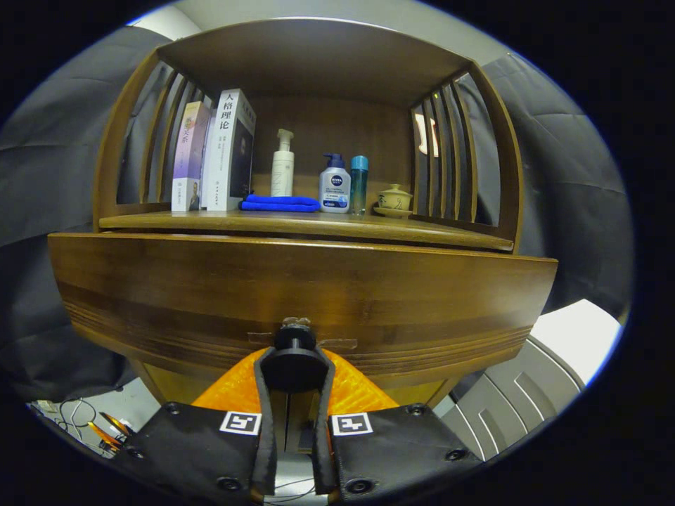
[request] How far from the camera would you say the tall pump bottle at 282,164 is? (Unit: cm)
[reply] Approximately 40 cm.
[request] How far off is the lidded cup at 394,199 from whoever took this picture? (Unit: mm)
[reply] Approximately 451 mm.
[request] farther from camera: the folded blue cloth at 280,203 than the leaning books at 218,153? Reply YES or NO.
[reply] YES.
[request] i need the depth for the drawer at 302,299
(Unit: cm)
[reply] Approximately 14 cm.
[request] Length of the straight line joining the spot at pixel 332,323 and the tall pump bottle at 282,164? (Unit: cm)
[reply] Approximately 37 cm.
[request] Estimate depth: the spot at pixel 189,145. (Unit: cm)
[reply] Approximately 27 cm.
